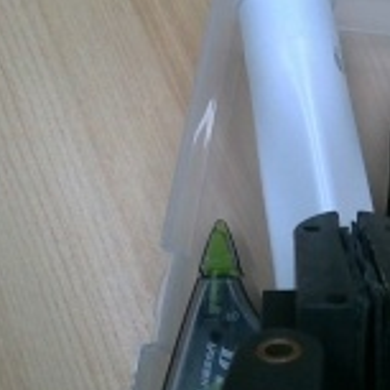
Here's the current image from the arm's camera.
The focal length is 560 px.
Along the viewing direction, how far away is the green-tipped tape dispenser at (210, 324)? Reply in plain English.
Somewhere near 5.2 inches.
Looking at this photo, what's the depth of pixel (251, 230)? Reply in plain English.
Maybe 5.7 inches.
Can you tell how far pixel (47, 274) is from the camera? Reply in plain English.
About 6.0 inches.
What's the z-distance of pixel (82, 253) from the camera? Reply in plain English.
About 6.0 inches from the camera.
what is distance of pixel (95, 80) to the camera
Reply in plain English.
I'd estimate 6.6 inches.
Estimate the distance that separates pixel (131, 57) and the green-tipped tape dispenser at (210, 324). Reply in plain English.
Straight line: 3.2 inches.
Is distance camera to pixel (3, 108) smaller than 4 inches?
no
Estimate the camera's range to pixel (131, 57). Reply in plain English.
The camera is 6.6 inches from pixel (131, 57).
